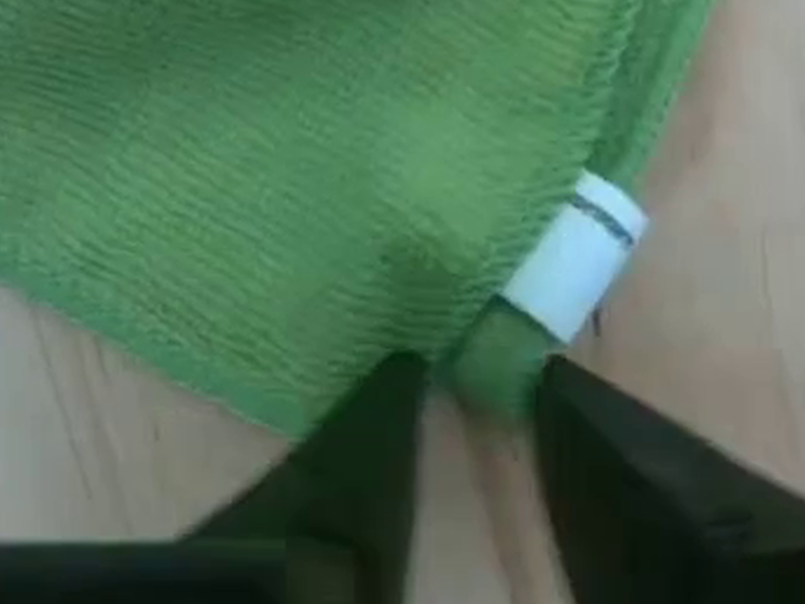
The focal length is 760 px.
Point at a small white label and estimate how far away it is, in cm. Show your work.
Pixel: (555, 289)
Opposite edges: (536, 319), (622, 193)
Size in pixels = sqrt((622 - 536)**2 + (319 - 193)**2) = 153 px
Real size ~ 2.1 cm
Depth = focal length * real size / size in pixels = 760 * 2.1 / 153 = 10.4 cm
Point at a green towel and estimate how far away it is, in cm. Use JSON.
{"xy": [218, 69], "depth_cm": 10.6}
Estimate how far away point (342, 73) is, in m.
0.107
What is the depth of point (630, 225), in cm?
10.4
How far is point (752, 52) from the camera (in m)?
0.111
